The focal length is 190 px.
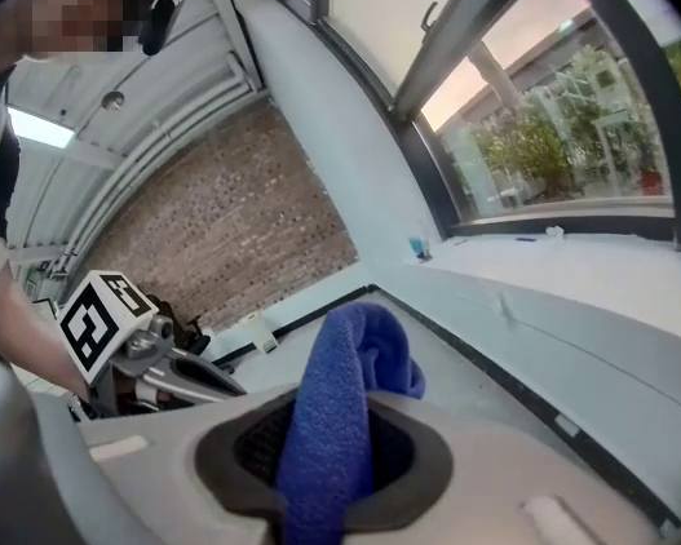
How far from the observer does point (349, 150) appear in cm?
88.2

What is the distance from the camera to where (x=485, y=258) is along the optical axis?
52.5 centimetres

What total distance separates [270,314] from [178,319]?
1245 millimetres

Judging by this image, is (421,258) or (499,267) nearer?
(499,267)

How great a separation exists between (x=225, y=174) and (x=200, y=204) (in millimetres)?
425

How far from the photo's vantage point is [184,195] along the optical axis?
1.77 metres

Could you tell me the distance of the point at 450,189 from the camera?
2.924 ft

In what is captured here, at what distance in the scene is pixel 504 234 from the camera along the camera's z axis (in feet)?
1.98

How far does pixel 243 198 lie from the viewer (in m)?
1.87

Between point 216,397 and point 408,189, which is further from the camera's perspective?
point 408,189

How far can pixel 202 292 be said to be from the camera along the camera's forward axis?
1.94 metres

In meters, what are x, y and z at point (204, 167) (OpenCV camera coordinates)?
(-1.479, -1.204, 1.765)

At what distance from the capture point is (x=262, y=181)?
1874 millimetres

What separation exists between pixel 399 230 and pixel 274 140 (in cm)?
179.7

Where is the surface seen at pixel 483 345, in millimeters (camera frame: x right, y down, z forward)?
(465, 225, 525)

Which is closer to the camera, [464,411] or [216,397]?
[216,397]

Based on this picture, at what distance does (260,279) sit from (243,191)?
0.96 metres

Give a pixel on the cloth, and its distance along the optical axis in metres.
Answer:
(334,430), 0.056 metres
